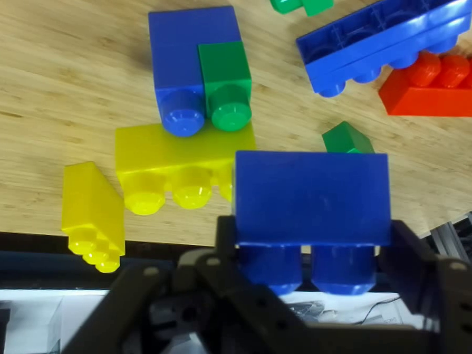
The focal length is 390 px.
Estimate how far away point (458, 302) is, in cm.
9.7
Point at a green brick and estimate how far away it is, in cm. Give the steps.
Pixel: (225, 73)
Edges: (222, 43), (233, 130)
Size in the image = sqrt((233 - 222)**2 + (130 - 43)**2) = 88 px
Real size ~ 6.0 cm
Distance = focal length * real size / size in the image = 390 * 6.0 / 88 = 26.6 cm
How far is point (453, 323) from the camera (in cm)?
8.9
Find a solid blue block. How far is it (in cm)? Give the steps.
Pixel: (310, 195)
Edges: (234, 197), (389, 198)
Size in the image = sqrt((389 - 234)**2 + (198 - 197)**2) = 155 px
Real size ~ 6.3 cm
Distance = focal length * real size / size in the image = 390 * 6.3 / 155 = 15.9 cm
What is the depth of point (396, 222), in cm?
15.9
